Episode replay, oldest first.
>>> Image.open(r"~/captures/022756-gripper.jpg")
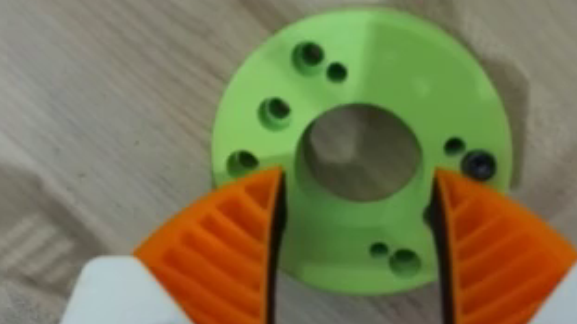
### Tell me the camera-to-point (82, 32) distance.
8.6 inches

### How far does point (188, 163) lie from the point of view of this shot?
9.0 inches

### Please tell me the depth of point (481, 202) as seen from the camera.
6.9 inches

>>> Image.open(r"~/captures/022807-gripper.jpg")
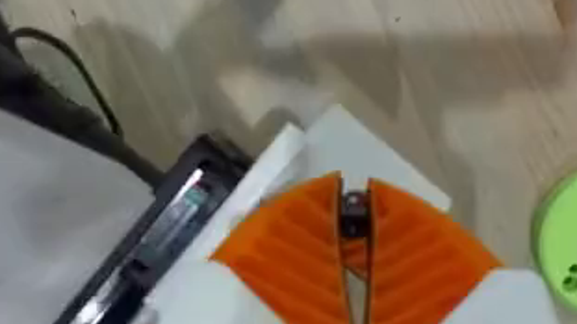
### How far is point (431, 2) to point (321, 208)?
9.1 inches

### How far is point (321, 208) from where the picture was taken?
7.1 inches

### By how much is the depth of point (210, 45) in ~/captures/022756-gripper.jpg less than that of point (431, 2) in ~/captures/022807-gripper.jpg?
6.3 inches

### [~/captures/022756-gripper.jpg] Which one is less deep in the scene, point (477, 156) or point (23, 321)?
point (477, 156)

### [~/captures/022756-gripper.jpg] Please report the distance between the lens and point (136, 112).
8.9 inches

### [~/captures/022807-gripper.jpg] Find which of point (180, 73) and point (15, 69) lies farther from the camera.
point (180, 73)

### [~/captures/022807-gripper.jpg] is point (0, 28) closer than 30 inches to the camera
yes

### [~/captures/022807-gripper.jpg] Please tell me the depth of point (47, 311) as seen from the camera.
7.9 inches

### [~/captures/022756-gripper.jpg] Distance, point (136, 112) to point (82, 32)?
1.2 inches

